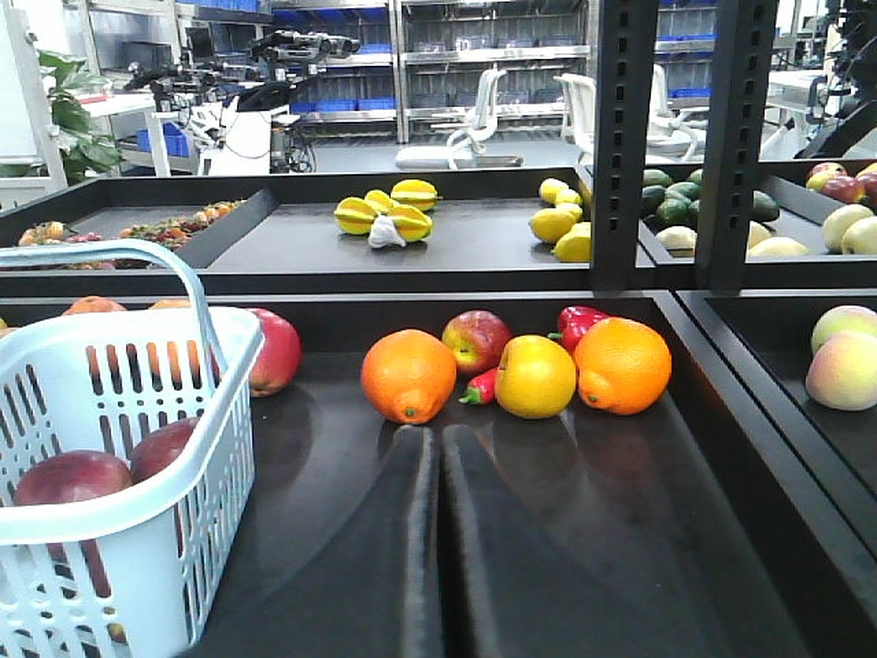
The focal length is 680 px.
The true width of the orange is 9.2 centimeters.
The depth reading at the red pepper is 70.3 centimeters.
